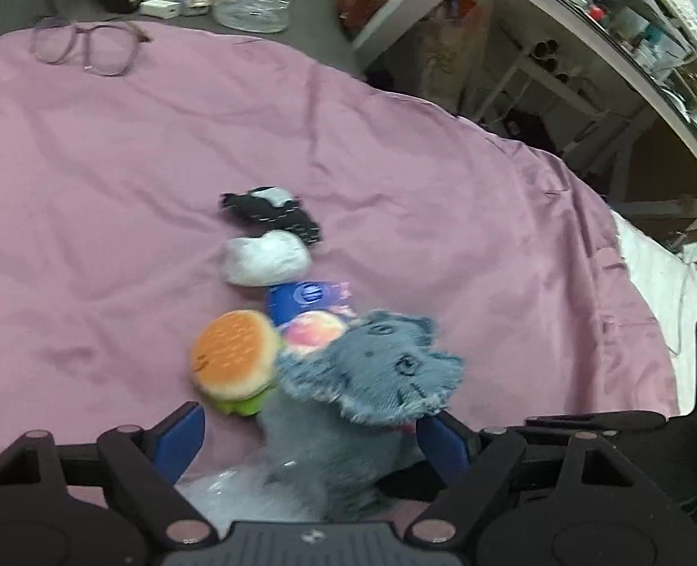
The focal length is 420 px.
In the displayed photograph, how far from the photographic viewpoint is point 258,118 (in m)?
0.344

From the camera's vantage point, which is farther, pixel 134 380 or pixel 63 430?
pixel 134 380

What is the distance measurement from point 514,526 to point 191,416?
0.335 ft

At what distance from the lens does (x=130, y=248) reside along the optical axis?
0.771 feet

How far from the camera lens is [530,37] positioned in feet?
2.338

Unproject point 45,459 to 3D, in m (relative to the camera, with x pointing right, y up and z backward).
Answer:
(-0.066, -0.038, -0.069)

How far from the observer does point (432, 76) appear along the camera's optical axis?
0.761 meters

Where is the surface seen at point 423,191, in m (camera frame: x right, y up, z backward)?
(0.069, 0.084, -0.375)

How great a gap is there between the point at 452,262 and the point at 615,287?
0.933 feet

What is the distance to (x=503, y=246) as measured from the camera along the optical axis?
14.88 inches

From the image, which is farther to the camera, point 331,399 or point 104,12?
point 104,12

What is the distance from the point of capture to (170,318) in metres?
0.223

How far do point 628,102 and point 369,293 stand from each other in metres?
1.198

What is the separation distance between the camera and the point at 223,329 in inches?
8.26

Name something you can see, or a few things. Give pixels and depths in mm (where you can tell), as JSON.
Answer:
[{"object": "denim plush", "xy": [372, 373], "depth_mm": 144}, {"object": "burger plush", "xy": [232, 362], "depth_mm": 196}, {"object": "clear plastic bag", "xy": [237, 497]}]

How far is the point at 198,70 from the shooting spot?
13.58 inches

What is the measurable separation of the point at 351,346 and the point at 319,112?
11.26 inches

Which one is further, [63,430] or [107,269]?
[107,269]
